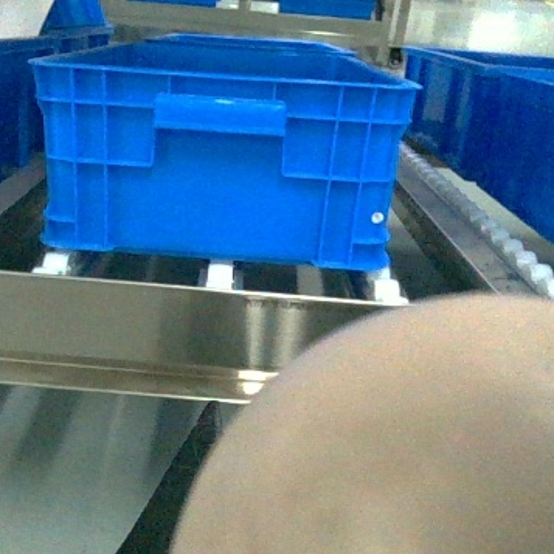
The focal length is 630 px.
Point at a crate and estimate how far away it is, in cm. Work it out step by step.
Location: (196, 146)
Opposite edges: (45, 135), (396, 160)
Size in pixels = √((396 - 45)² + (160 - 135)²) = 352 px
Actual size ≈ 28.9 cm
Depth = focal length × actual size / size in pixels = 630 × 28.9 / 352 = 51.7 cm
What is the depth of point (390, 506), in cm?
6.1
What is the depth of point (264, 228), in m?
0.541
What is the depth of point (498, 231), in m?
0.650
